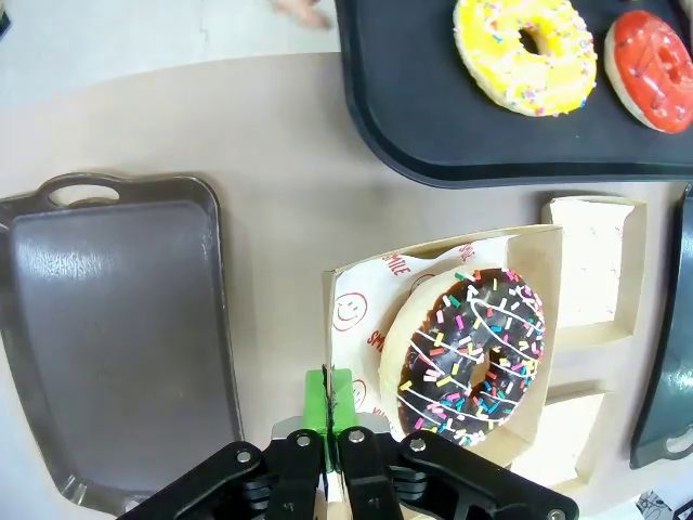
- Compare the depth of the tilted cardboard box at pixel <357, 314> and the spot at pixel <34, 271>; which is closer to the camera?
[A] the tilted cardboard box at pixel <357, 314> [B] the spot at pixel <34, 271>
- [A]
- Do you think the spot at pixel <316, 453> or the sprinkled chocolate donut at pixel <472, 358> is closer to the camera?
[A] the spot at pixel <316, 453> [B] the sprinkled chocolate donut at pixel <472, 358>
- [A]
- Kindly provide the distance between the sprinkled chocolate donut at pixel <472, 358> and the tilted cardboard box at pixel <357, 314>.
[A] 3.5 cm [B] 7.9 cm [C] 5.3 cm
- [C]
- What is the Euclidean distance between the spot at pixel <316, 453> and the spot at pixel <344, 354>?
[A] 8.5 cm [B] 6.1 cm [C] 4.3 cm
- [B]
- Determine whether the spot at pixel <479, 312> is located at a distance greater than 7 cm from the camera.
[A] No [B] Yes
- [B]
- Tell which is farther away: the spot at pixel <344, 354> or the spot at pixel <178, 230>.
[A] the spot at pixel <178, 230> [B] the spot at pixel <344, 354>
- [A]
- please estimate depth for the spot at pixel <566, 400>
[A] 22.6 cm [B] 36.6 cm
- [B]
- How far is the spot at pixel <566, 400> to the spot at pixel <34, 271>?
[A] 59.2 cm [B] 113.0 cm [C] 31.0 cm
- [A]
